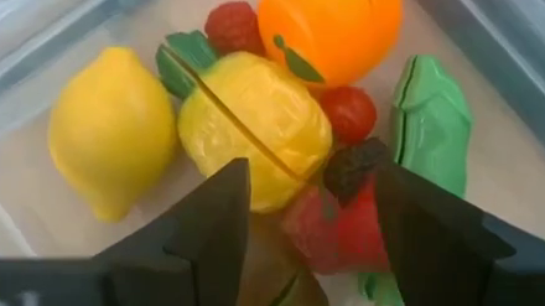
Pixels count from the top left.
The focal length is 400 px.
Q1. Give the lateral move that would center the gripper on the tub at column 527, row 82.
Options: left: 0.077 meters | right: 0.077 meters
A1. right: 0.077 meters

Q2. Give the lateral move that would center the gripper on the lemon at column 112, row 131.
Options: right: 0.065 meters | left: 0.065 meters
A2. left: 0.065 meters

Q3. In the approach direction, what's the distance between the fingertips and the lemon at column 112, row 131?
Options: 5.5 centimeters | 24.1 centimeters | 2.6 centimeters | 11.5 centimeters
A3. 2.6 centimeters

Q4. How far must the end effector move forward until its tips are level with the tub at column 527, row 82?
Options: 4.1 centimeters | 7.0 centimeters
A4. 4.1 centimeters

